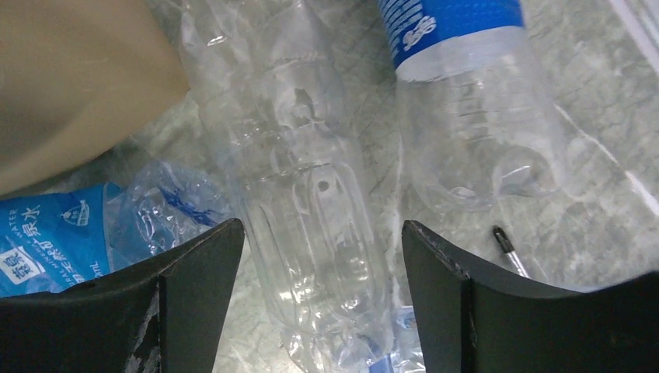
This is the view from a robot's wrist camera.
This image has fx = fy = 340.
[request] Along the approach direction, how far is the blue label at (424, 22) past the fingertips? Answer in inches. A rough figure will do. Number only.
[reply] 2
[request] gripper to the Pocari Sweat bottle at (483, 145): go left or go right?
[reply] right
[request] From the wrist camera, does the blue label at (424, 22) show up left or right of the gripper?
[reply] right
